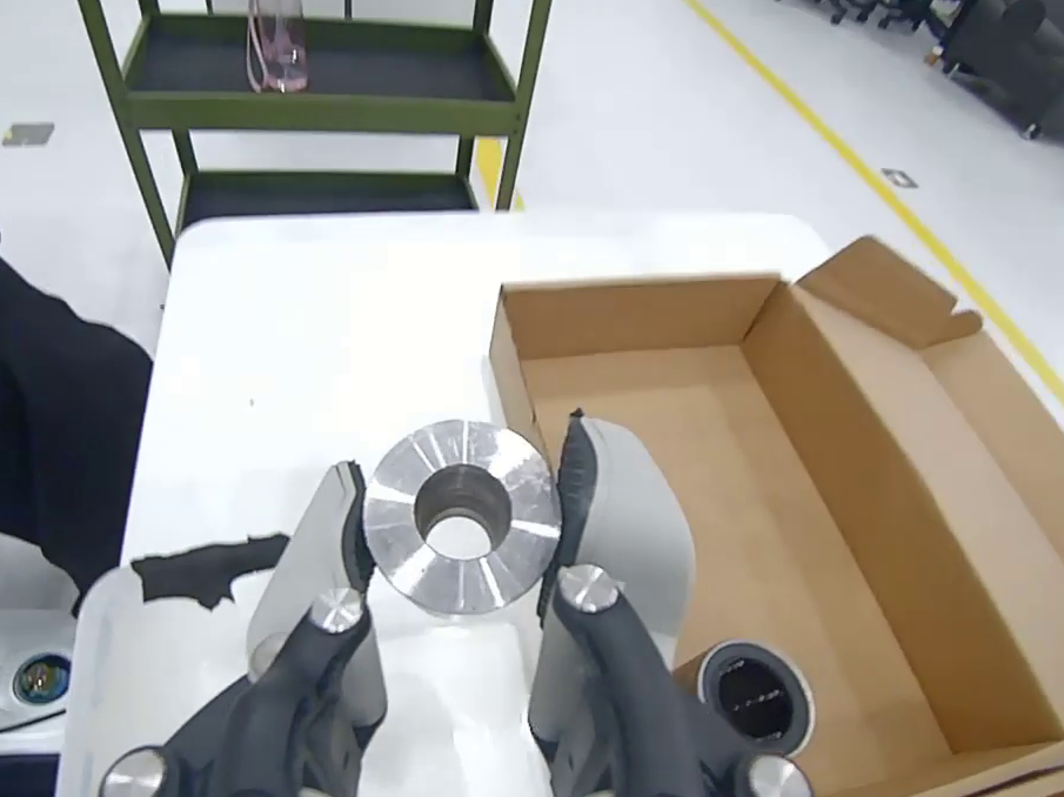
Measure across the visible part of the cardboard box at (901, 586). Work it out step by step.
Real size ≈ 32.6 cm
Endpoints: (680, 279), (1035, 772)
Size in the image = sqrt((1035 - 680)^2 + (772 - 279)^2) = 608 px
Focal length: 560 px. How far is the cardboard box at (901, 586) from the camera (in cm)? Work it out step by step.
Distance = focal length * real size / size in the image = 560 * 32.6 / 608 = 30.0 cm
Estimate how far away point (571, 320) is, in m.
0.389
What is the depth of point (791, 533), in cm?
35.3
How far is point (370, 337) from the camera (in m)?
0.418
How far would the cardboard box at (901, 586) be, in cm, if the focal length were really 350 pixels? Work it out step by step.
Distance = focal length * real size / size in the image = 350 * 32.6 / 608 = 18.8 cm
